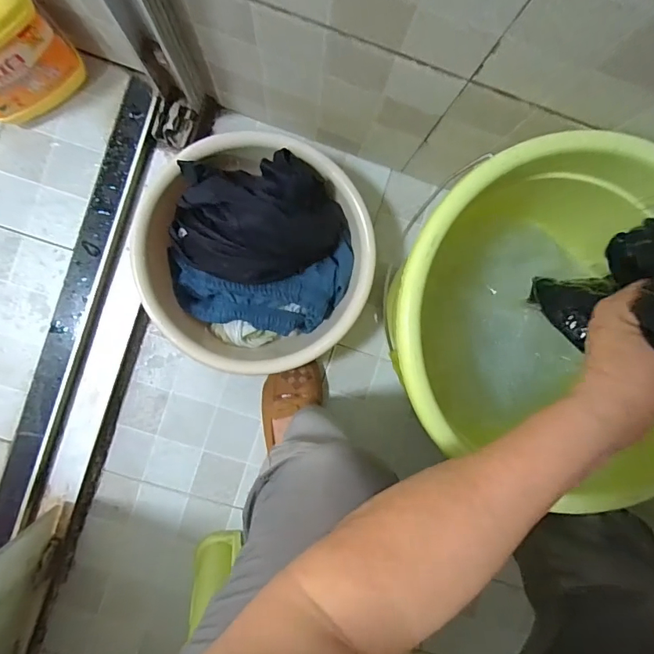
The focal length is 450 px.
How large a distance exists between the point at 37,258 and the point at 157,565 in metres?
0.514

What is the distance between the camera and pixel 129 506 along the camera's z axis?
718 mm

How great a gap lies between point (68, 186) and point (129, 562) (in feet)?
1.946

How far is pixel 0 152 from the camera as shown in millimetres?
674

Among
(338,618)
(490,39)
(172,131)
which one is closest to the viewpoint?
(338,618)

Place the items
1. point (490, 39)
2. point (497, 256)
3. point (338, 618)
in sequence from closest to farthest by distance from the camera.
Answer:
point (338, 618) < point (490, 39) < point (497, 256)

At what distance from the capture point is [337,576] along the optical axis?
241 mm

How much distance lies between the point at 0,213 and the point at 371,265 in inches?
21.79

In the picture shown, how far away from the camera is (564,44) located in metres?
0.372

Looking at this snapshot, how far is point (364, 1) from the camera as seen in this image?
396 millimetres

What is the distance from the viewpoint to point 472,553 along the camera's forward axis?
25.1 centimetres

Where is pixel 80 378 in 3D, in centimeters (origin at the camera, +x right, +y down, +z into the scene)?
(-36.5, 7.6, 67.3)

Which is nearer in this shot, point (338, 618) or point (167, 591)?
point (338, 618)

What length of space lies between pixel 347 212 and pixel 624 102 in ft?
1.088

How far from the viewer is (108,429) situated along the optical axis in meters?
0.697

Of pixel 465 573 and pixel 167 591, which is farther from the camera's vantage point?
pixel 167 591

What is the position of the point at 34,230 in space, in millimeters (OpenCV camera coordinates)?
(-437, -144, 678)

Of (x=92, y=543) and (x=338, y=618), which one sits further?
(x=92, y=543)

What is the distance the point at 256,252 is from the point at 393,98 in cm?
25.1

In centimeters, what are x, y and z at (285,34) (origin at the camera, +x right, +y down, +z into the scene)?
(-4.3, -30.6, 47.5)

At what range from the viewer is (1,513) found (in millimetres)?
676

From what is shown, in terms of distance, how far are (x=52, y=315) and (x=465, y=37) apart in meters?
0.651

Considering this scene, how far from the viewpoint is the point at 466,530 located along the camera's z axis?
9.95 inches
